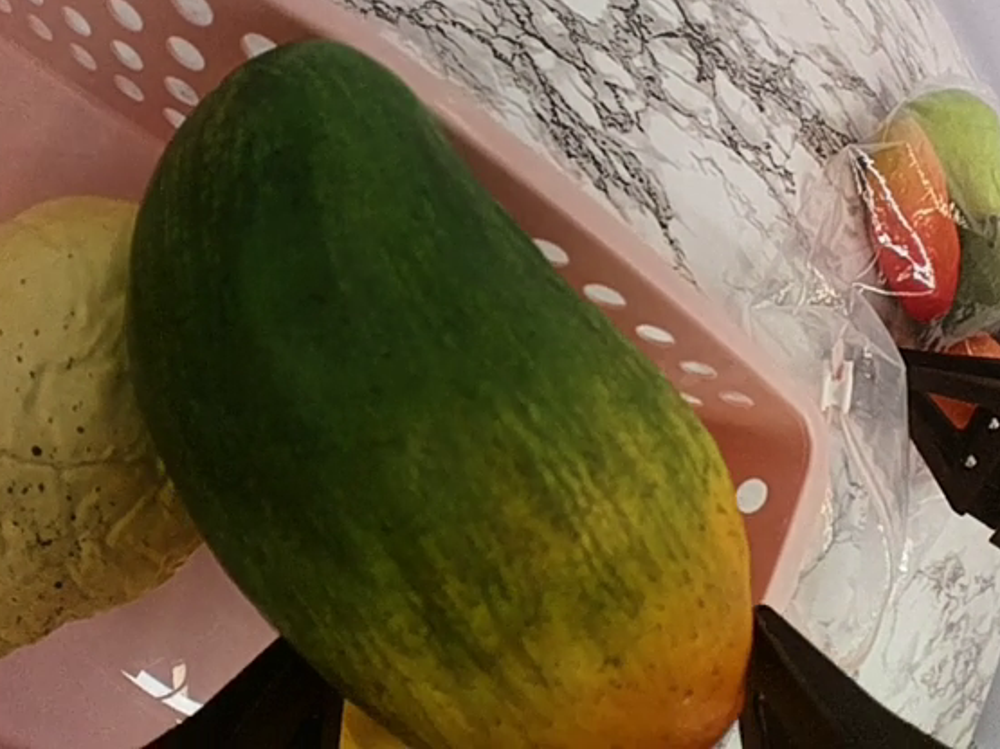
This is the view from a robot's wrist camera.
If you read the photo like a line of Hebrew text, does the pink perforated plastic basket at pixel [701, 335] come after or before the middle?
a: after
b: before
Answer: b
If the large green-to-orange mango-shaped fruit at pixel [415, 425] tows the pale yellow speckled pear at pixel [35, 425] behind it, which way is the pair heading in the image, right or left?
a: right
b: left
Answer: a
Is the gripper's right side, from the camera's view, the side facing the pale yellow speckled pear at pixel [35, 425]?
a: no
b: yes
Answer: a
